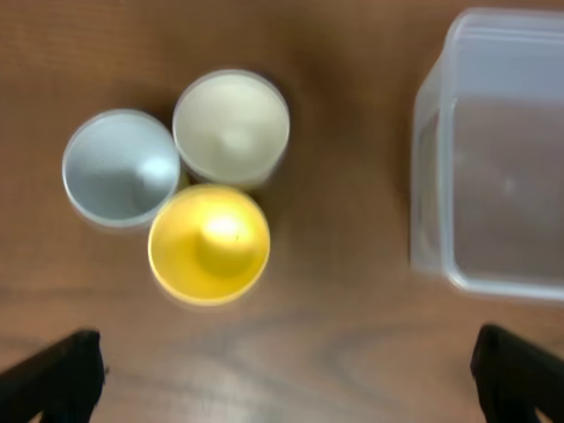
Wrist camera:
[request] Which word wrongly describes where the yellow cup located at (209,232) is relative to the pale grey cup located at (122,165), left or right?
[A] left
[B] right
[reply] [A] left
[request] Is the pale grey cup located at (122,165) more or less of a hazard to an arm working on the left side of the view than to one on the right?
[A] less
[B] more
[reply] [B] more
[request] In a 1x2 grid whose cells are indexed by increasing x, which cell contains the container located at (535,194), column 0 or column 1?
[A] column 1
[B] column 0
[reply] [A] column 1
